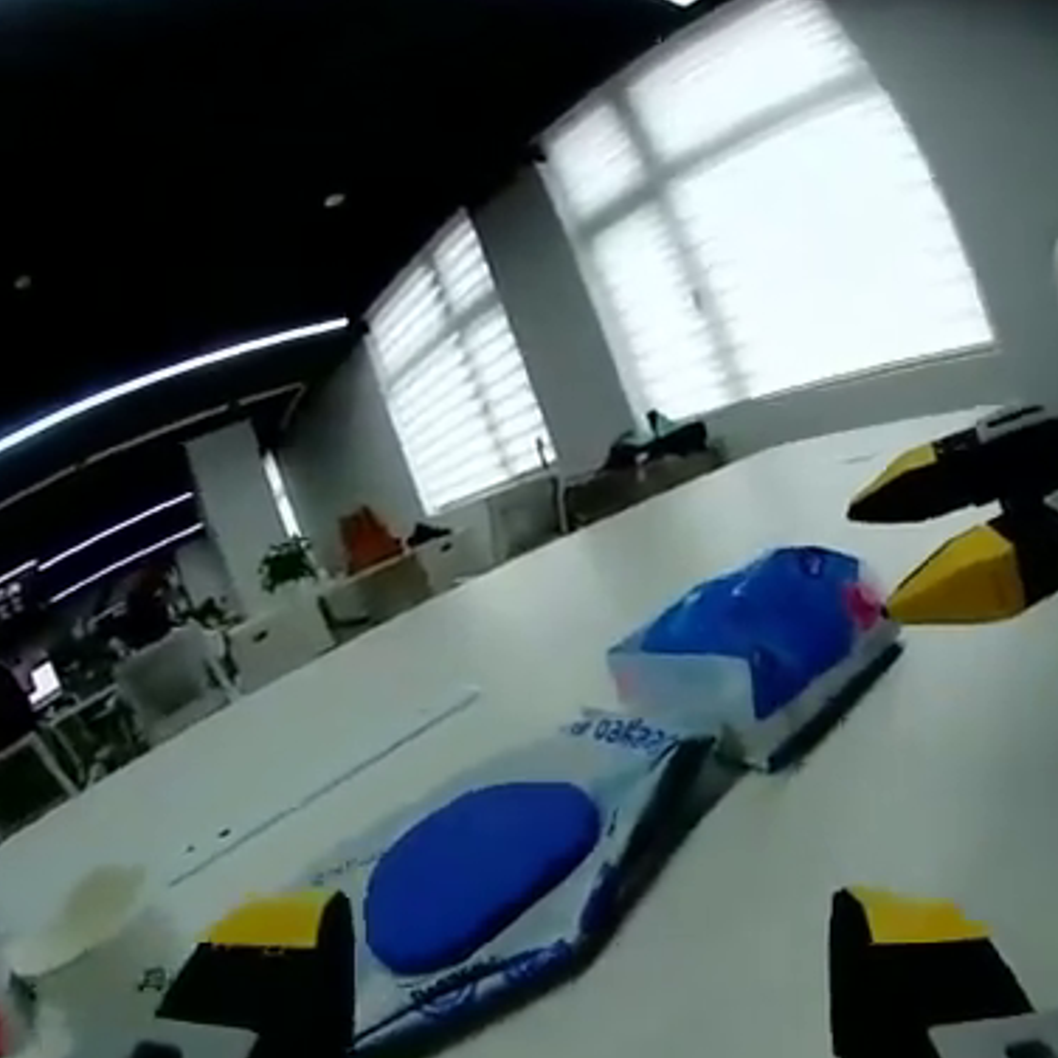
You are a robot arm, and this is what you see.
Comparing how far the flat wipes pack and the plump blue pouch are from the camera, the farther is the plump blue pouch.
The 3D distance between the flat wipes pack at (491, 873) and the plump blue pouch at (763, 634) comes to 16 cm.
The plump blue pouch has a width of 9 cm.
